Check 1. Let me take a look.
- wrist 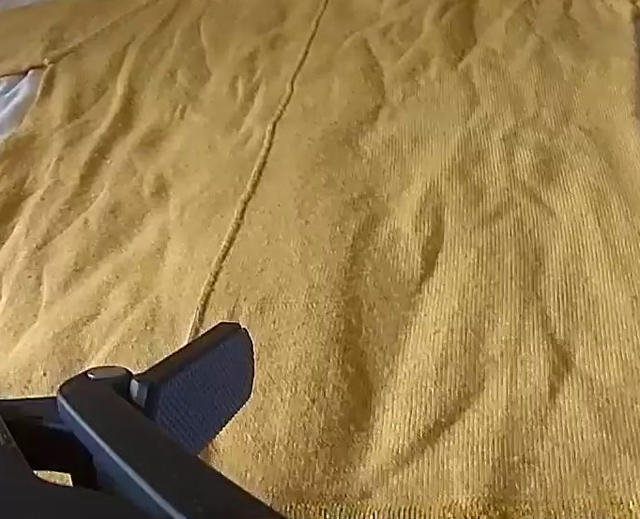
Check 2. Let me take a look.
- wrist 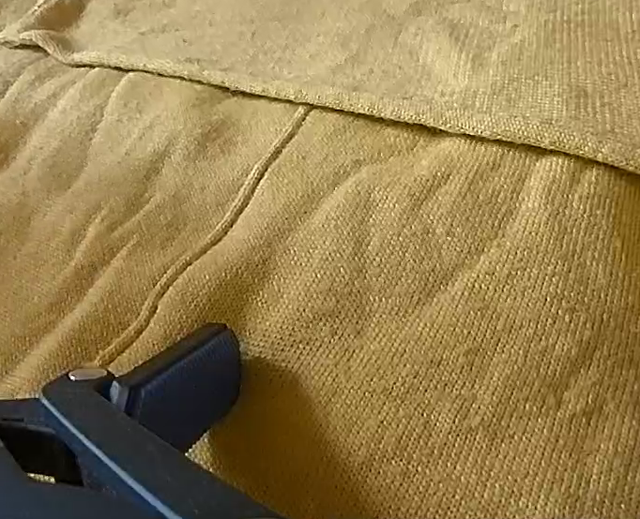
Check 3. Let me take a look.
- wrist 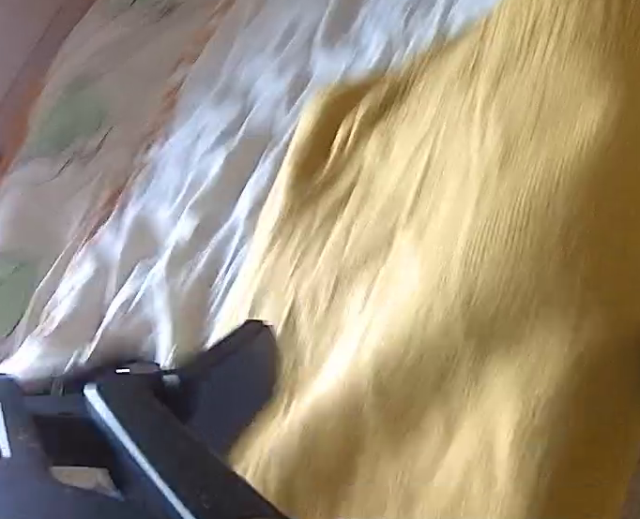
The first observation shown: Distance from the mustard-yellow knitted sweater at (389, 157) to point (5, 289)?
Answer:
Straight line: 18.8 cm.
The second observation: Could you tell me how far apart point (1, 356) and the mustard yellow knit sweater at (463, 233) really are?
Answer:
Around 11.5 cm, point to point.
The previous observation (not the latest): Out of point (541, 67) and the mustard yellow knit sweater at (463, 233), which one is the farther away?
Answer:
point (541, 67)
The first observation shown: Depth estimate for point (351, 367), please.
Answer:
I'd estimate 23.4 cm.
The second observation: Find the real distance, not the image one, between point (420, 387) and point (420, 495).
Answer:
Roughly 2.3 cm in a straight line.
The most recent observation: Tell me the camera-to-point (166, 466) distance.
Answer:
7.6 cm.
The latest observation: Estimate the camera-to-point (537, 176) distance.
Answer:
The depth is 16.2 cm.
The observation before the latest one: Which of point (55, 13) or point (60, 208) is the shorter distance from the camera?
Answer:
Point (60, 208) is closest.
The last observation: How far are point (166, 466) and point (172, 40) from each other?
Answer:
I get 83.5 cm.
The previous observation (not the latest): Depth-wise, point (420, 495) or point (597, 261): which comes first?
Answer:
That would be point (420, 495).
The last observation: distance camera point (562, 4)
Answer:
Estimated at 17.7 cm.
